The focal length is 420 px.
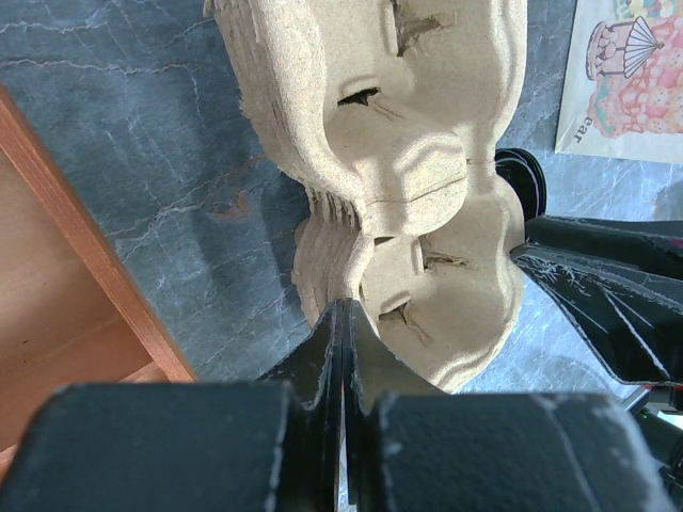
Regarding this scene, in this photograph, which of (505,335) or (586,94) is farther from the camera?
(586,94)

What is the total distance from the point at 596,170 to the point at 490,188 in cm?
26.6

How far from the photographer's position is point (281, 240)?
216mm

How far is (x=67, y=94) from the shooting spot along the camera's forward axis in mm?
148

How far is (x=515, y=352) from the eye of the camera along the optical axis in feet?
1.29

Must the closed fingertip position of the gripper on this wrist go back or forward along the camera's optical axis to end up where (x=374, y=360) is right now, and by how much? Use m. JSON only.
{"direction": "back", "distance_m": 0.058}

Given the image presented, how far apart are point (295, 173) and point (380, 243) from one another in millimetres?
75

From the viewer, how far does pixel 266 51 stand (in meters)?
0.11

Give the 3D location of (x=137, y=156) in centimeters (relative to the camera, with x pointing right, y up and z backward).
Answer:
(-8.5, 4.1, -16.7)

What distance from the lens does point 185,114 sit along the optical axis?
0.17 m

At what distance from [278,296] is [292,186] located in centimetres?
5.9

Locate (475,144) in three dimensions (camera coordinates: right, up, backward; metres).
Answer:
(0.052, 0.046, -0.170)

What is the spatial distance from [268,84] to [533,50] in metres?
0.24

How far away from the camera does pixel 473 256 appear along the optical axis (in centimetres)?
20.2

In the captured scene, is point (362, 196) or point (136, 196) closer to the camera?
point (362, 196)

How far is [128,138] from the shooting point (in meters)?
0.16

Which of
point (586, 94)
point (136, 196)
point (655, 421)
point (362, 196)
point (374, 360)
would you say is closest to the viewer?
point (374, 360)

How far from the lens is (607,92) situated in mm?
288

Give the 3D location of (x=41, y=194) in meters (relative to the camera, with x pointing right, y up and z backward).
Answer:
(-0.084, 0.017, -0.113)

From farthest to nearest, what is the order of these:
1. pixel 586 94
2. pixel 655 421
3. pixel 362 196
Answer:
pixel 655 421, pixel 586 94, pixel 362 196

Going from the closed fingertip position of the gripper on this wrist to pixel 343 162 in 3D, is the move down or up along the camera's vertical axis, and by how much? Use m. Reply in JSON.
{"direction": "up", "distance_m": 0.049}

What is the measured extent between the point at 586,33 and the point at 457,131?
0.20 meters

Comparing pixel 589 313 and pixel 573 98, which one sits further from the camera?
pixel 573 98

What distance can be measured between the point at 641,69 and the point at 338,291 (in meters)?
0.26

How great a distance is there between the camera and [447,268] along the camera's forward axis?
0.710 feet

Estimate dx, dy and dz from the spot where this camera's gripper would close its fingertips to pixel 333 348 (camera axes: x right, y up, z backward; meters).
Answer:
(-0.002, -0.003, 0.050)

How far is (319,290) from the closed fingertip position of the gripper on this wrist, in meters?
0.02
